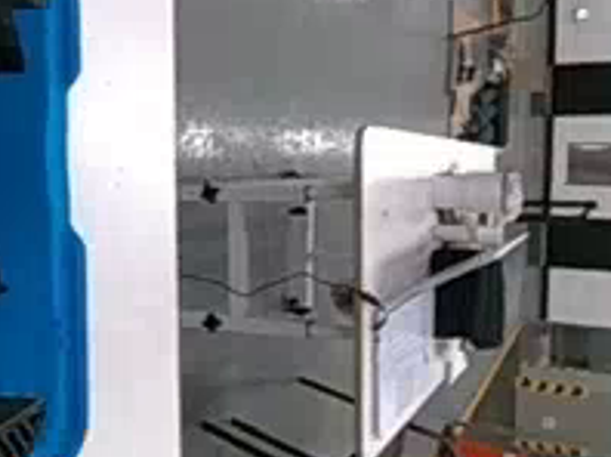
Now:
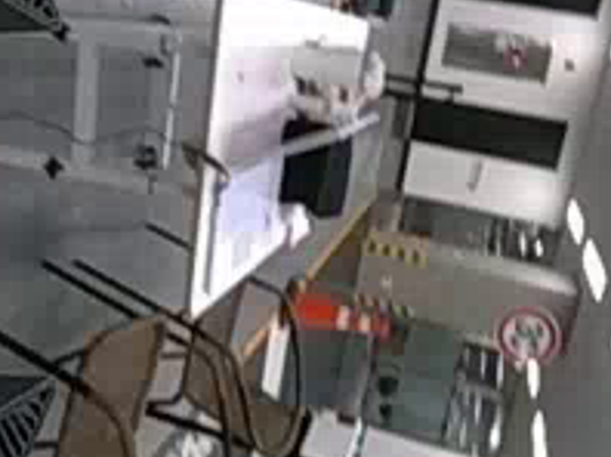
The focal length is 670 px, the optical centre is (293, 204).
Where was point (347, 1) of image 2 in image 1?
[463, 135]
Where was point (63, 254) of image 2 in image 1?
[222, 412]
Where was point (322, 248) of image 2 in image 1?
[475, 388]
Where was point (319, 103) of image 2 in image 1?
[462, 229]
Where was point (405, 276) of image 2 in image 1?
[569, 413]
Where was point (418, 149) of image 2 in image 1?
[557, 274]
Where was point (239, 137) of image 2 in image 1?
[389, 271]
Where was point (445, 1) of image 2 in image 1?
[560, 122]
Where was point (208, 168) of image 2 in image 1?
[365, 304]
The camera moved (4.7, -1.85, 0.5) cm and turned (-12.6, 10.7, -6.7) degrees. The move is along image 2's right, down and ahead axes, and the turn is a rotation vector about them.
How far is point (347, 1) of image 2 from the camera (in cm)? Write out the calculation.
Match in image 1: (463, 135)
Lens distortion: small
With the camera's turn undone = (463, 135) rotated by (12.6, -10.7, 6.7) degrees = (354, -2)
Parallax in x = 354 − 347 = 7 px, too small to triangulate
Estimated depth ≈ 470.4 cm
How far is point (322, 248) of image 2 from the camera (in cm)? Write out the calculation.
Match in image 1: (475, 388)
Lens distortion: small
With the camera's turn undone = (475, 388) rotated by (12.6, -10.7, 6.7) degrees = (329, 245)
Parallax in x = 329 − 322 = 7 px, too small to triangulate
Estimated depth ≈ 635.5 cm
